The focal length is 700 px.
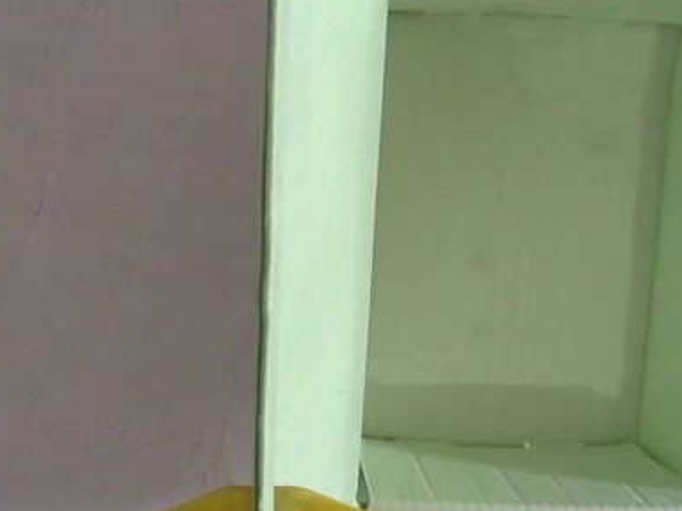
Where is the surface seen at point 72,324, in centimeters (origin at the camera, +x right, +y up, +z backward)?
(-9.3, -2.4, -23.2)

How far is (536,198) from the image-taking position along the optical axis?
239 millimetres

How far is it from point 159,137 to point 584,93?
138mm

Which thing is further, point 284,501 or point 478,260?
point 478,260

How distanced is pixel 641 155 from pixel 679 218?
23 millimetres

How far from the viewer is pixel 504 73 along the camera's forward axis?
0.232 meters

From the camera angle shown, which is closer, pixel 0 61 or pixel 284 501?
pixel 284 501

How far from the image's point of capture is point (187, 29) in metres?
0.220

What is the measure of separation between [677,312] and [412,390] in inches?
3.48

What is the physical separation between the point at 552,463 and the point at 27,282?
0.186m

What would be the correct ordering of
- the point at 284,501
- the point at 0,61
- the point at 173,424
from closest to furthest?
the point at 284,501
the point at 0,61
the point at 173,424

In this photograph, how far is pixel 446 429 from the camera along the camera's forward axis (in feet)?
0.812

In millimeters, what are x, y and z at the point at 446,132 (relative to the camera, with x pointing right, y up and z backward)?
(34, 40, -234)

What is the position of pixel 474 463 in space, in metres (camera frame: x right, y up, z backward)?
(0.043, -0.068, -0.233)

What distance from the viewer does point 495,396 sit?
0.813 ft

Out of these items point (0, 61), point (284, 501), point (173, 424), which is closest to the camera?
point (284, 501)

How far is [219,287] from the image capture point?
9.26 inches

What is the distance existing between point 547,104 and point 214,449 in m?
0.162

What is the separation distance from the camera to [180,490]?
0.805 ft

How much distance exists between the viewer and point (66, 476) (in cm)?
24.1

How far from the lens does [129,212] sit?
0.747 ft

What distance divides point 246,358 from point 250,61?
100mm
